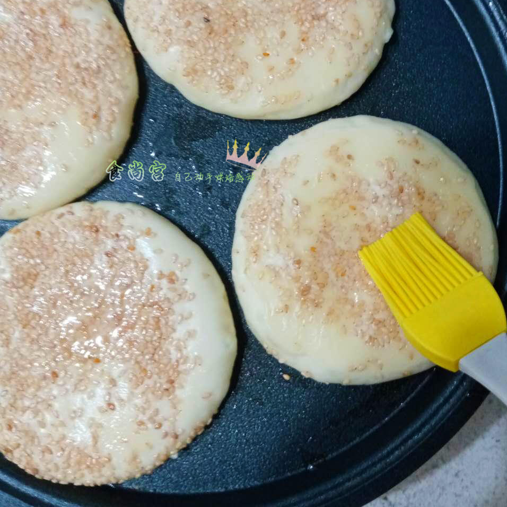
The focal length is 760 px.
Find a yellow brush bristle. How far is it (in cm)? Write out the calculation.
Position in the image: (434, 293)
Edge pixels: (385, 235), (479, 345)
Size in the image = √((479 - 385)² + (345 - 235)²) = 145 px
Physical size ≈ 5.8 cm
Depth = focal length · physical size / size in the image = 760 · 5.8 / 145 = 30.4 cm
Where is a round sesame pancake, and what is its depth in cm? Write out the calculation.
Position in the image: (331, 232)
Edge pixels: (280, 360), (411, 127)
Size in the image = √((411 - 280)² + (360 - 127)²) = 267 px
Physical size ≈ 11.6 cm
Depth = focal length · physical size / size in the image = 760 · 11.6 / 267 = 33.0 cm
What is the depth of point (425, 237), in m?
0.32
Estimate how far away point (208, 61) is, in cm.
33.9
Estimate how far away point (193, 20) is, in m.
0.34
